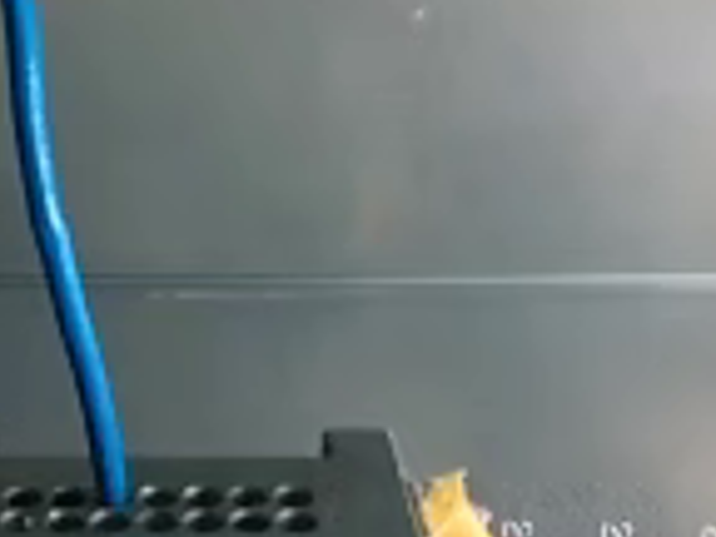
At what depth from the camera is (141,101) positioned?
306 mm

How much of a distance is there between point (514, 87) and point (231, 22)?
0.190 feet

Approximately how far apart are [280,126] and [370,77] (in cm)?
2.0

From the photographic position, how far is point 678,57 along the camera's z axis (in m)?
0.309

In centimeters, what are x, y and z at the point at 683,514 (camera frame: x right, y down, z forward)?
(6.7, 5.1, 32.4)

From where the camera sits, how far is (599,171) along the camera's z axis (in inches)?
12.27

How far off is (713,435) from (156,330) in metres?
0.116

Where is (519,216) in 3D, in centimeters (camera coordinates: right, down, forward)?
(3.2, -1.0, 31.3)

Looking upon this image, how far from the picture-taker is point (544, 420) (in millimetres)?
320

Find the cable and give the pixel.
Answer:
(42, 161)

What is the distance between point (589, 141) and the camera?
31.1 cm

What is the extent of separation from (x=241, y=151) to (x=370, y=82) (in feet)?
0.096

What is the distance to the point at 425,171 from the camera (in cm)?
31.0

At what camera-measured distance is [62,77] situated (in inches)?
11.98

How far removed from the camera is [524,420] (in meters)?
0.319
